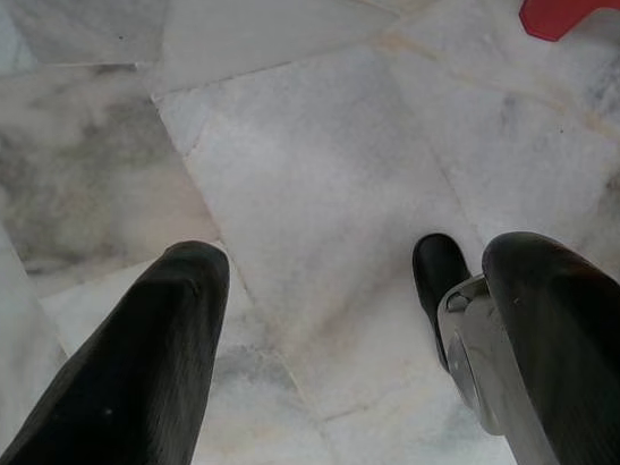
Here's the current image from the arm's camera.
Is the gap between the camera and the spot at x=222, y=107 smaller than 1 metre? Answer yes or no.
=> yes
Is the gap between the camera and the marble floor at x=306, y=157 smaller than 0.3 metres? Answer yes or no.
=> no
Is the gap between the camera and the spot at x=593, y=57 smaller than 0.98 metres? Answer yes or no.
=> yes
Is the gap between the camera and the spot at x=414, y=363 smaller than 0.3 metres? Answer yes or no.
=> no
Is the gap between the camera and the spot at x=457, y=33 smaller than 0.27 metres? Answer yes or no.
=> no
